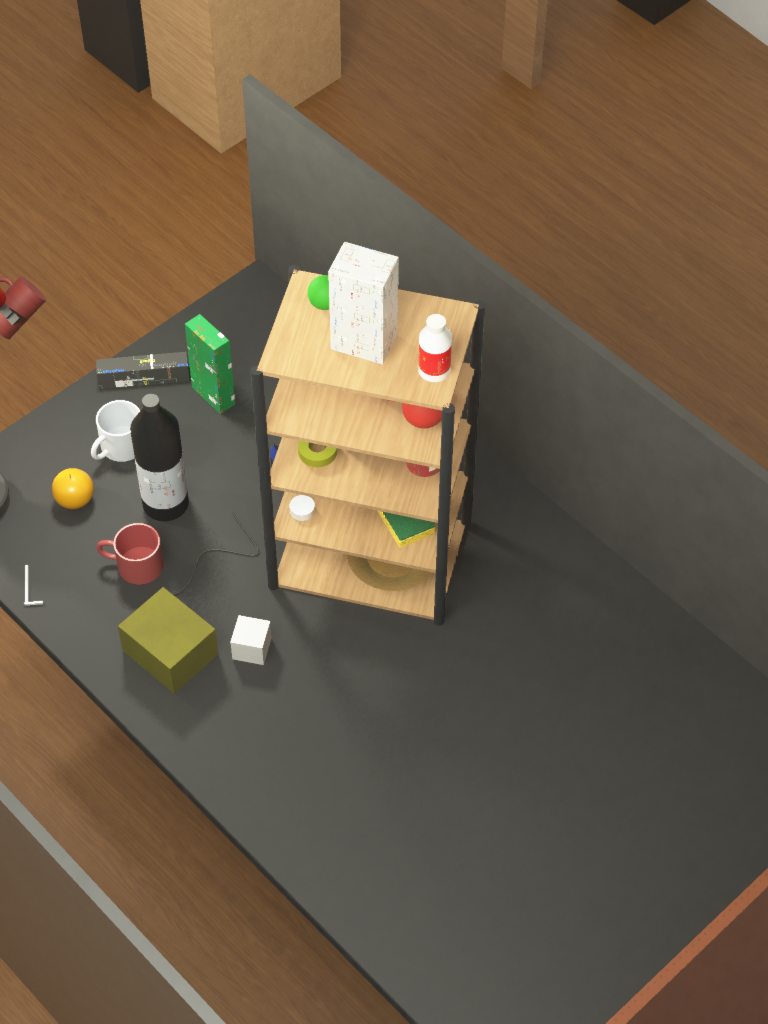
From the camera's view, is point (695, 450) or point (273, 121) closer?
point (695, 450)

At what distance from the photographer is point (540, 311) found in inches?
136.98

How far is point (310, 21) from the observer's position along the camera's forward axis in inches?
207.67

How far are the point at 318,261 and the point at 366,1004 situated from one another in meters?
1.474

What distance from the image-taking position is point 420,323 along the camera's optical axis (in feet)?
10.743

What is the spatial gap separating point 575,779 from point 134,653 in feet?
2.667

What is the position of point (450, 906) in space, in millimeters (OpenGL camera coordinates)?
(111, -656, -3357)

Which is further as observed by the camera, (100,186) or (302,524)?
(100,186)

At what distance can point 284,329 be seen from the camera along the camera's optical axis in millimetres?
3267

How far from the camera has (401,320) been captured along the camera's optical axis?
3.278m

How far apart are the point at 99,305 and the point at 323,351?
192.8cm

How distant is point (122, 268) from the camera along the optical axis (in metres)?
5.121

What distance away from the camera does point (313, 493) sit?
11.341 ft

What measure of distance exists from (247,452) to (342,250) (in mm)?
863

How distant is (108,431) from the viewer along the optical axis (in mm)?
3928

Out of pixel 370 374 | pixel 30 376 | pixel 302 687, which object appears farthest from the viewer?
pixel 30 376

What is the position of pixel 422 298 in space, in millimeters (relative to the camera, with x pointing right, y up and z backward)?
(63, 350, -3306)
